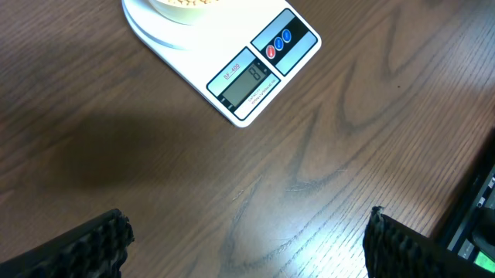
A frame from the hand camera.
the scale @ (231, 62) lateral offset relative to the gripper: Left: 1.9 centimeters
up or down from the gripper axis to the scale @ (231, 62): Up
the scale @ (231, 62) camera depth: 27.6 centimeters
